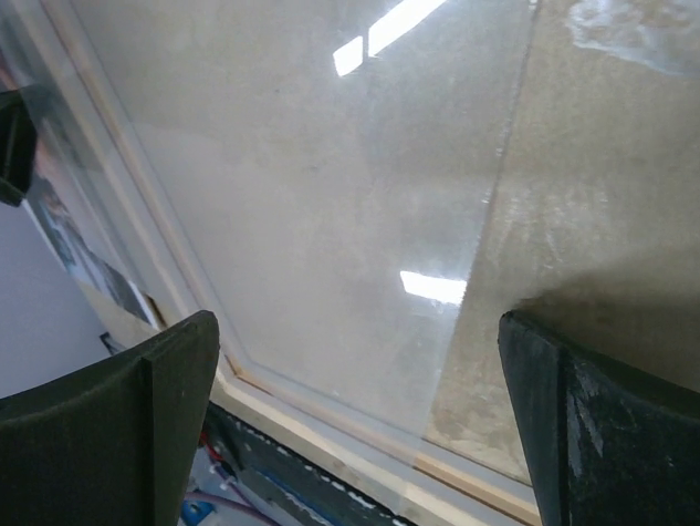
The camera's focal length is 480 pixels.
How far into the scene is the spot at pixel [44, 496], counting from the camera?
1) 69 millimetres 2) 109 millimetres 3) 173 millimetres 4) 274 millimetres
1
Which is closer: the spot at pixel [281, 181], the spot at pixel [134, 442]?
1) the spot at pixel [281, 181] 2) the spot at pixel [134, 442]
2
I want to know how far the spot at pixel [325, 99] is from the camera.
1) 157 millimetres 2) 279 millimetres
1
